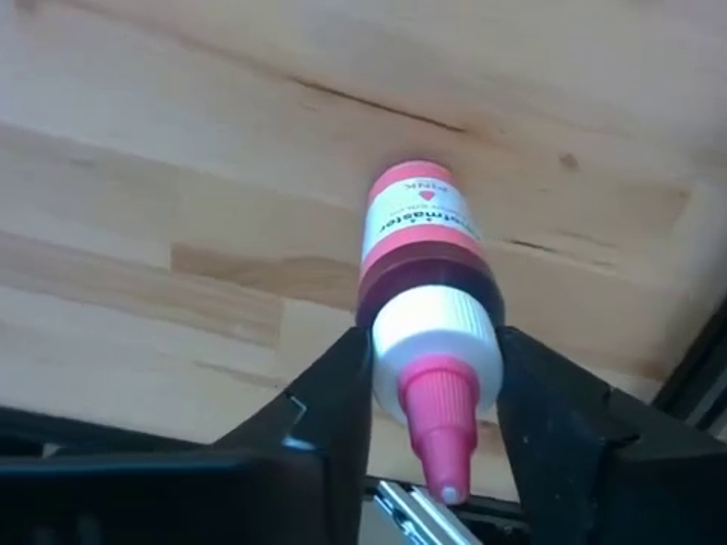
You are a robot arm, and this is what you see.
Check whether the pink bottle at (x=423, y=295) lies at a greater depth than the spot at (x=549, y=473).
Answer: yes
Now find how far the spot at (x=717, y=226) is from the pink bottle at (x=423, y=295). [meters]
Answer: approx. 0.149m
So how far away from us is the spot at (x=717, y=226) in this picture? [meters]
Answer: approx. 0.180m
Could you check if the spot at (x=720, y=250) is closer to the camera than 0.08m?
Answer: no
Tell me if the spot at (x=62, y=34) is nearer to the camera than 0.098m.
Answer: no
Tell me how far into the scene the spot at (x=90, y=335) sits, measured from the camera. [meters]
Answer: approx. 0.220m
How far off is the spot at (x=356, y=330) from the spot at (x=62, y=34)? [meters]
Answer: approx. 0.138m
